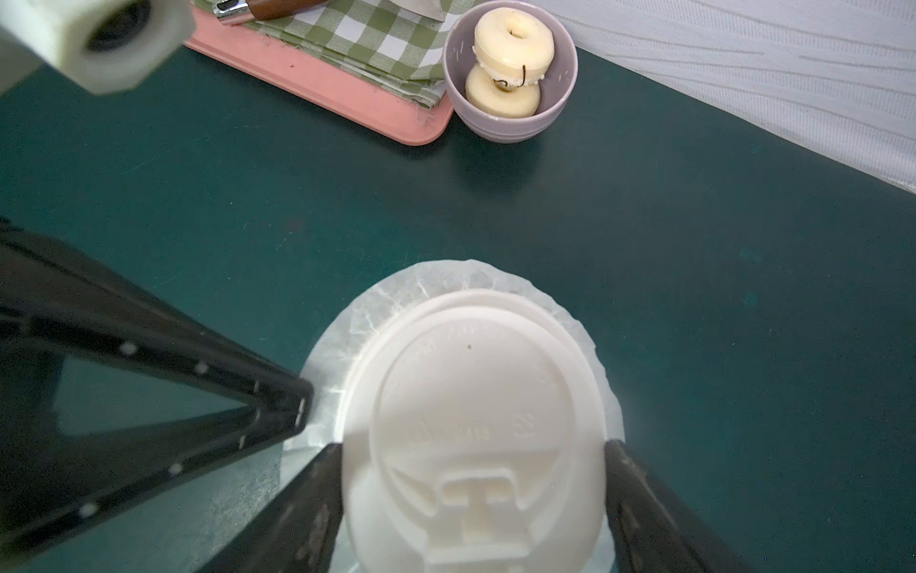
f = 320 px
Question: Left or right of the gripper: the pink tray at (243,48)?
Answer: Left

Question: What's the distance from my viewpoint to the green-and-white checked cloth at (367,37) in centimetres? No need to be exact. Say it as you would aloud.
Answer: Thirty-five centimetres

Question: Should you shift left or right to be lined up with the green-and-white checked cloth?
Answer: Left

